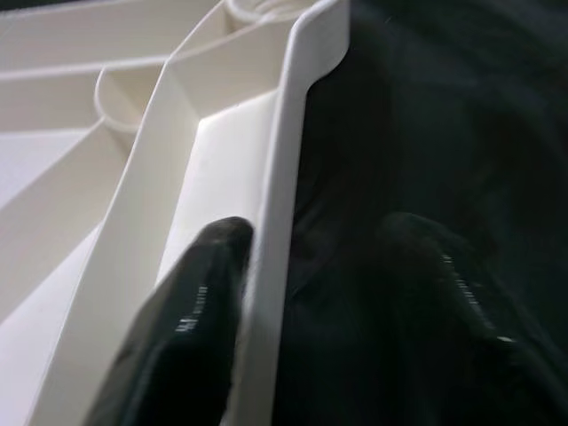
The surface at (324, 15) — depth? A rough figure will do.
Estimated at 0.14 m.
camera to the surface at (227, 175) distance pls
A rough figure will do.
I'd say 0.15 m.
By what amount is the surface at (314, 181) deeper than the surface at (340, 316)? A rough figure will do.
Looks like 0.04 m.
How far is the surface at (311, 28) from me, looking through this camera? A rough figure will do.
Its depth is about 0.14 m.
